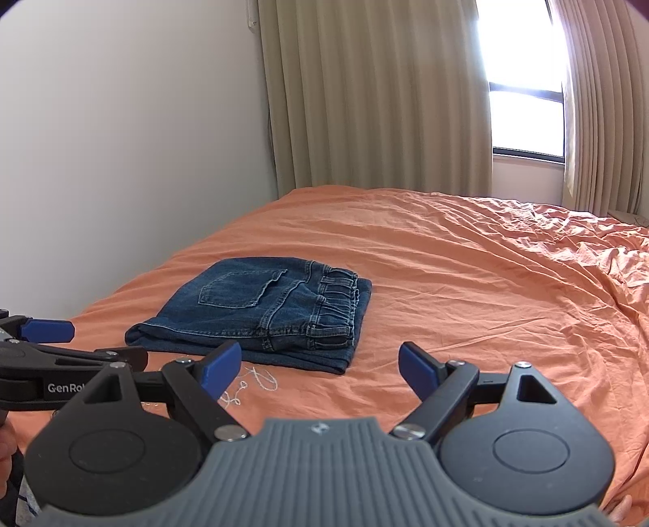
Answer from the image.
Estimate the camera's range to the surface at column 389, row 376.
0.29 meters
which is deeper the surface at column 210, row 227 or the surface at column 539, row 265
the surface at column 210, row 227
depth of the surface at column 172, row 213
1.23 meters
Let me check the distance from the surface at column 539, row 265 to the surface at column 190, row 276.
0.79 meters
How far is the surface at column 359, row 67 from where the picture was taken?
1.54 meters
